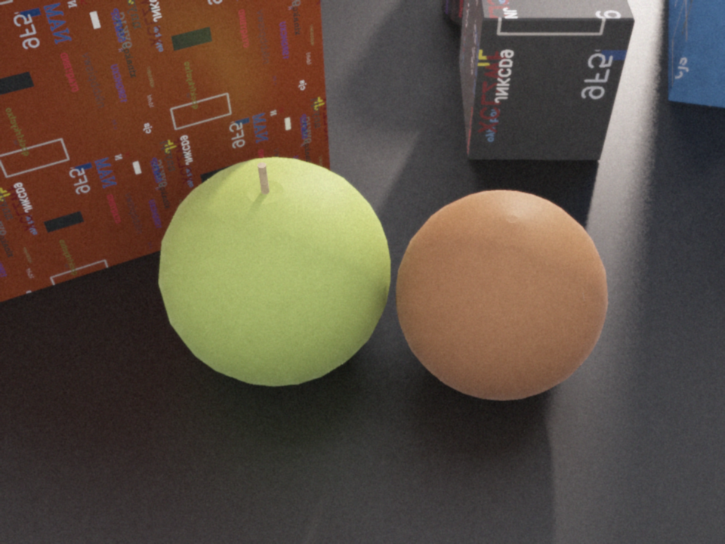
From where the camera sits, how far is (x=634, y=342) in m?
0.288

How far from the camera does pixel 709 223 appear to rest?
0.329 metres

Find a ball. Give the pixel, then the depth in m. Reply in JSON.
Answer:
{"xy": [501, 295], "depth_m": 0.227}

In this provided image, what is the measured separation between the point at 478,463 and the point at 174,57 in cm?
16.6

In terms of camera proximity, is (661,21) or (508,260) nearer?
(508,260)

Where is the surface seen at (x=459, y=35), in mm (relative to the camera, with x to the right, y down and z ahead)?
(52, -126, 430)

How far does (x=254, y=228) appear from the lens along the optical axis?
23.3 cm

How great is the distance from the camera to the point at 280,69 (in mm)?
290

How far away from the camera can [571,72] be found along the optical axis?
1.064 ft

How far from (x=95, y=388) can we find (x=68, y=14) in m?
0.123

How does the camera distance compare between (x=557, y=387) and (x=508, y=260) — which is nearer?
(x=508, y=260)

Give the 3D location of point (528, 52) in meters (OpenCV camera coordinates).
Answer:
(0.065, -0.086, 0.318)

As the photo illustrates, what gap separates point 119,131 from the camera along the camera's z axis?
27.8 cm

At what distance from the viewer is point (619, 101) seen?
1.270ft

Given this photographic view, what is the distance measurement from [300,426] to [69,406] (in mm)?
79

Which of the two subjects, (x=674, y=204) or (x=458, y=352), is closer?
(x=458, y=352)

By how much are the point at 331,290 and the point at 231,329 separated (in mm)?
31

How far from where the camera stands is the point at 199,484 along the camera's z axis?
253 mm
